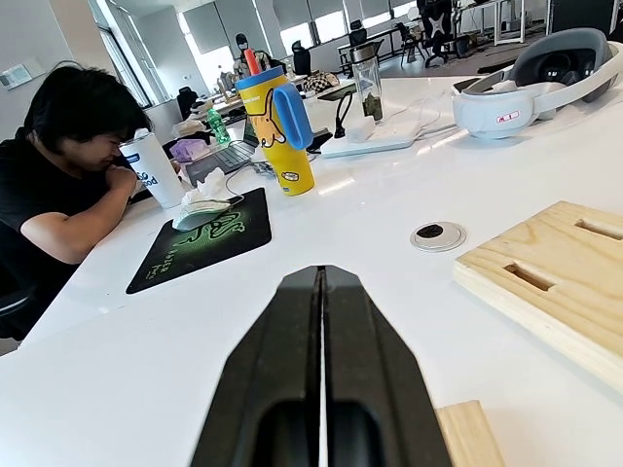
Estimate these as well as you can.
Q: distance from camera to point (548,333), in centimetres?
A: 20.1 centimetres
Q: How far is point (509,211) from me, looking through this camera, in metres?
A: 0.338 metres
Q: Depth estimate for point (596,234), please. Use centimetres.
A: 24.0 centimetres
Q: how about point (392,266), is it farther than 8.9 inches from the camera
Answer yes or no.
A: Yes
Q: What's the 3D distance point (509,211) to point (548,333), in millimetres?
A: 183 millimetres
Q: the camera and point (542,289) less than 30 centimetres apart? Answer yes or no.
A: Yes
